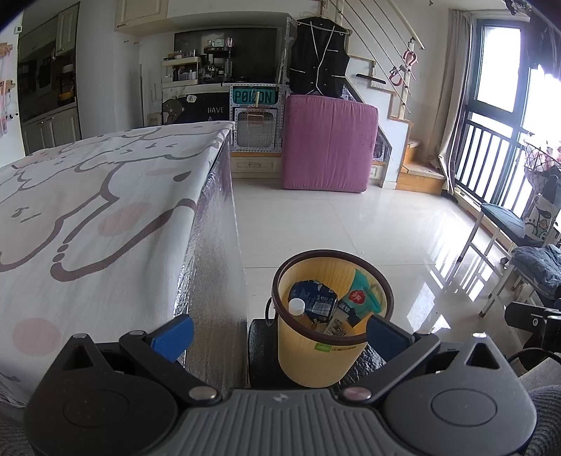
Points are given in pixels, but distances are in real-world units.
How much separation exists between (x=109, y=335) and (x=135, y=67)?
2807 mm

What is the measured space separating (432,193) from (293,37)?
199.7 cm

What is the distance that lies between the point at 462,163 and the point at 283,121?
199.2 cm

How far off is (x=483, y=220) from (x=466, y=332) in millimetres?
1593

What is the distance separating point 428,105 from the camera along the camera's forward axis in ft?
7.218

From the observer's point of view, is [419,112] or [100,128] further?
[419,112]

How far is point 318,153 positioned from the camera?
1884mm

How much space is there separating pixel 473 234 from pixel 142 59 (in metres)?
3.177

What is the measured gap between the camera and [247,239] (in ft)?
4.946

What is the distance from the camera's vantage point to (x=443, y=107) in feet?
6.941

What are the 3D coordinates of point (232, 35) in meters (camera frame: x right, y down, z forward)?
(-0.441, -2.016, 1.730)

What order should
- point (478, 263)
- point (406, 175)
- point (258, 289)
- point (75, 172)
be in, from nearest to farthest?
point (75, 172)
point (258, 289)
point (478, 263)
point (406, 175)

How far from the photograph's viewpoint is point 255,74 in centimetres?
198.3

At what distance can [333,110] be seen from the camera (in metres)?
1.713

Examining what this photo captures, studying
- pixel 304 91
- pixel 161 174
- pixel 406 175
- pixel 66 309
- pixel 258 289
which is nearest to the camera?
pixel 66 309

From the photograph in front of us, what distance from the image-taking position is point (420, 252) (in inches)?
60.73

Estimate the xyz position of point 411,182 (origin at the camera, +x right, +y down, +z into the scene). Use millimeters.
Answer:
(1285, -732, 2297)

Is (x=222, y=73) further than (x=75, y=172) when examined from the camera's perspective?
Yes

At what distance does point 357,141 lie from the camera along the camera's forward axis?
1.853 metres

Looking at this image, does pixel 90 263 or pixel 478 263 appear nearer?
pixel 90 263

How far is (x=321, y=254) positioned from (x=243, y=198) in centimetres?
144.2

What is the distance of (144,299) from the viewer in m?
0.127

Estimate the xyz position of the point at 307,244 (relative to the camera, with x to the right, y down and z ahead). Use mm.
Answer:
(152, -72, 1515)
